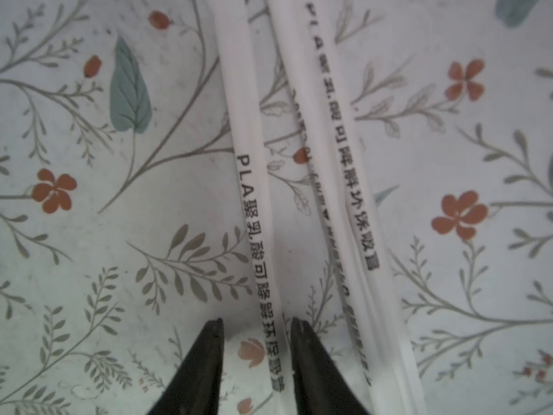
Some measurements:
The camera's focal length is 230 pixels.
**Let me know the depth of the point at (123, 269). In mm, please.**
around 93 mm

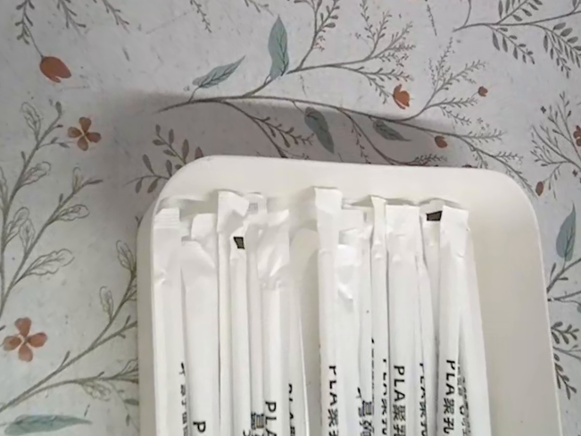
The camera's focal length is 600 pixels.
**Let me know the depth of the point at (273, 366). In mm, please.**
around 243 mm

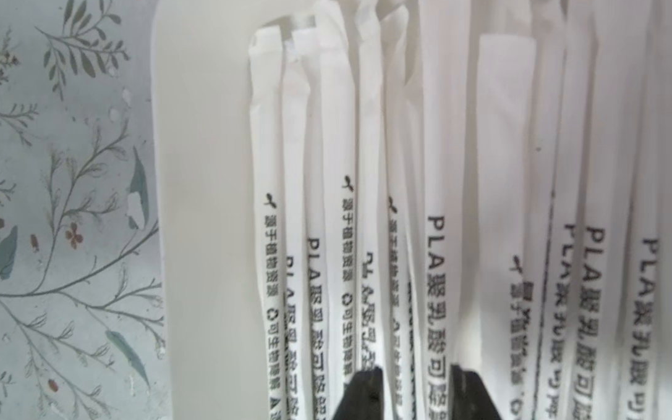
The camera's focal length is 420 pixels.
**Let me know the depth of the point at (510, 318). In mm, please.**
around 126 mm

